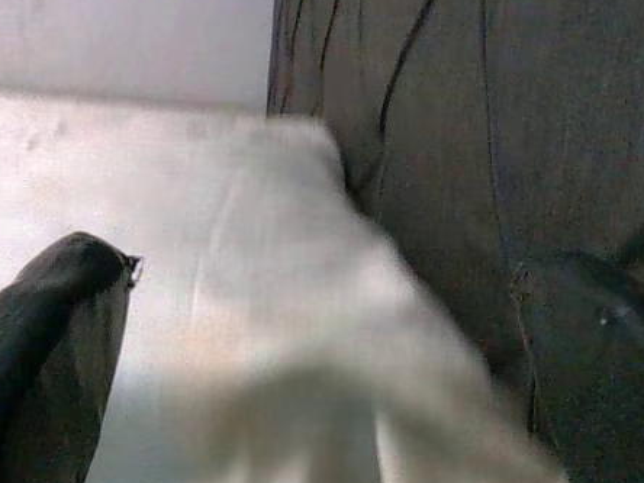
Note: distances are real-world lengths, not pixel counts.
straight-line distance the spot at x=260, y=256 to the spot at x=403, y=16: 9.0 in.
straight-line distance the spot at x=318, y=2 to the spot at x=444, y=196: 18.8 in.
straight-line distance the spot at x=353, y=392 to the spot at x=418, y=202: 7.9 in.
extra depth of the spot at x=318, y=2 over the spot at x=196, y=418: 21.7 in.
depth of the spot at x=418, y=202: 13.8 in.
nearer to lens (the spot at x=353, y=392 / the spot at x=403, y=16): The spot at x=353, y=392.
